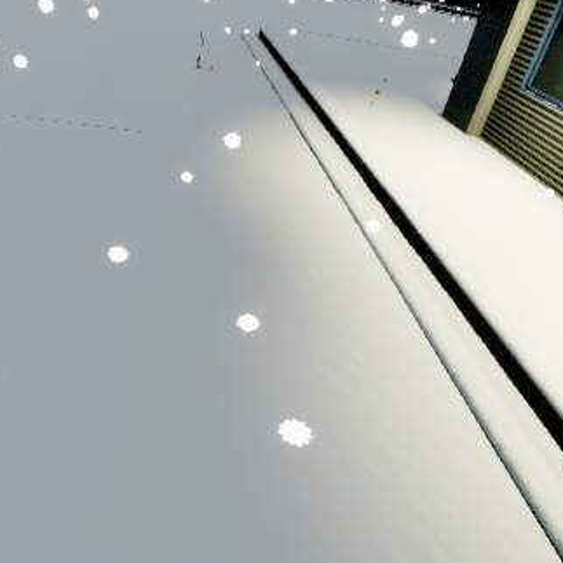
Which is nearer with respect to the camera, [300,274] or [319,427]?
[319,427]

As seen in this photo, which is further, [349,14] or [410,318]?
[349,14]

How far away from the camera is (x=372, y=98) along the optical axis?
896cm

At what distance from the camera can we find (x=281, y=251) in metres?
5.12

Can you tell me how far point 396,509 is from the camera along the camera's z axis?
2997mm

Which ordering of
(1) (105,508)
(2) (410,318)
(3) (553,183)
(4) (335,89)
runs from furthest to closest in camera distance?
(4) (335,89), (3) (553,183), (2) (410,318), (1) (105,508)

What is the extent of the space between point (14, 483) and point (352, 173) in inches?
213

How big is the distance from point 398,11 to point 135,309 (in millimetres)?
26319

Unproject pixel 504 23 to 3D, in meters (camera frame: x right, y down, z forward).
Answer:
(3.16, -3.68, 8.26)

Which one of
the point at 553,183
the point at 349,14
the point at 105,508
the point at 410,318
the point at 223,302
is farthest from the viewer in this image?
the point at 349,14

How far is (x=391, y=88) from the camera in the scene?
1073 centimetres

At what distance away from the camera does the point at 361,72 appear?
1142cm

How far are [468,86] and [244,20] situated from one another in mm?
8782

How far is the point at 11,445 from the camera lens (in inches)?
110

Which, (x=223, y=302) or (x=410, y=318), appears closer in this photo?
(x=223, y=302)

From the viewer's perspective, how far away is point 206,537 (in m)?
2.62

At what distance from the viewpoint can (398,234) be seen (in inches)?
228

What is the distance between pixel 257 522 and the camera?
275 cm

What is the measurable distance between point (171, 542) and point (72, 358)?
1379mm

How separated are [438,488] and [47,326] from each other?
8.59 feet

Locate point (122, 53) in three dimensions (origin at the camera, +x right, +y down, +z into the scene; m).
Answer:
(-2.86, -4.07, 9.95)

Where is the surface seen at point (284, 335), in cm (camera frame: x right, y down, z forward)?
(2, 40, 407)

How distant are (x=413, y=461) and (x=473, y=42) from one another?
303 inches
